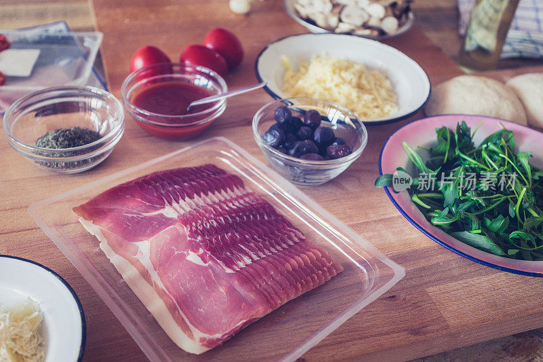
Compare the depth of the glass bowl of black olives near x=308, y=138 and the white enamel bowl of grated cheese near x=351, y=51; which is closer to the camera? Closer: the glass bowl of black olives
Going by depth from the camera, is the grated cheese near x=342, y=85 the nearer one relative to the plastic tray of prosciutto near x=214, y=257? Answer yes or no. No.
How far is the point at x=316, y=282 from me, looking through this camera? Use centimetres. Its depth is about 49.4 centimetres.
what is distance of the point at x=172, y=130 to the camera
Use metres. I'd say 0.602 metres.
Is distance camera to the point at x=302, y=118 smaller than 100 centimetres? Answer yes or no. Yes.
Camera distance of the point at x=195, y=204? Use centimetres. Somewhere near 53.1 centimetres.
